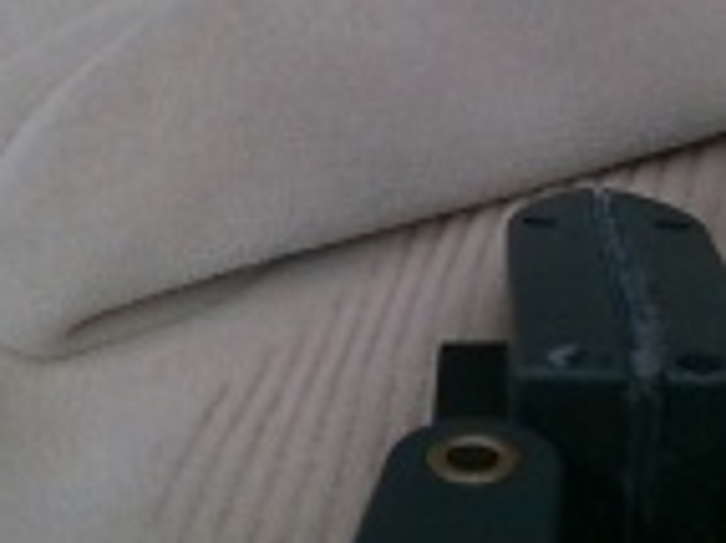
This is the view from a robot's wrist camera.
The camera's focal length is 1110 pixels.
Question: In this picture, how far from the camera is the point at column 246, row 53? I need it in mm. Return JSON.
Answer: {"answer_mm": 106}

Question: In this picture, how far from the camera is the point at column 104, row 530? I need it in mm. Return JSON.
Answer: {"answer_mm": 97}

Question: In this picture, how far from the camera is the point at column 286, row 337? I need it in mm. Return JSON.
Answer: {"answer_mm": 101}

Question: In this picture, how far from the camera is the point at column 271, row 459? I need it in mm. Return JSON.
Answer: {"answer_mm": 97}

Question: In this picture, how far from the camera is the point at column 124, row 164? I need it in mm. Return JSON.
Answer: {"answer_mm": 104}

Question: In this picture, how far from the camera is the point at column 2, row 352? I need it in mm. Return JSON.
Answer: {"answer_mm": 105}

